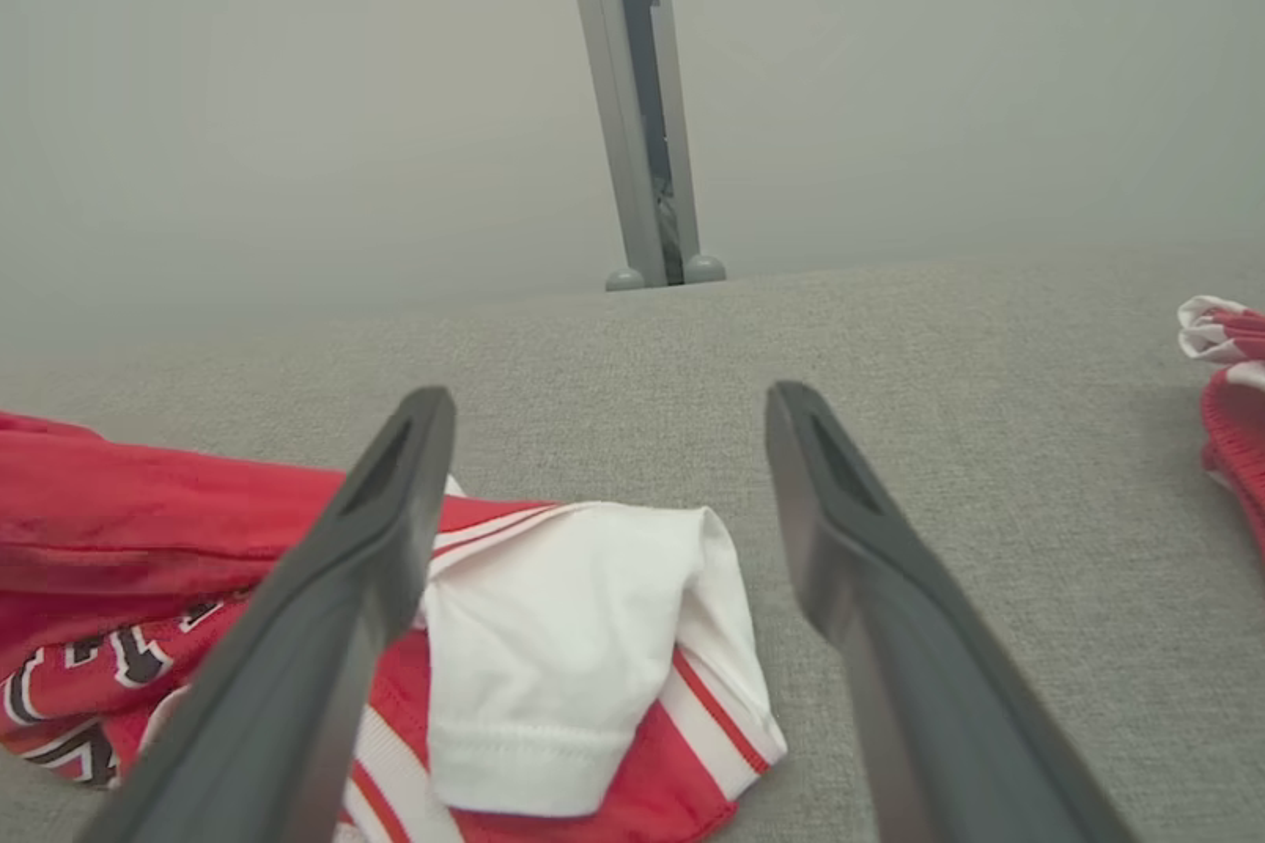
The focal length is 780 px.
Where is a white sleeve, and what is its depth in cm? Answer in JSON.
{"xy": [597, 585], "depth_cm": 19.6}
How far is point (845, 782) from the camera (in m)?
0.189
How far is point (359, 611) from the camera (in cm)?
7.4
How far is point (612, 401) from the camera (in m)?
0.341
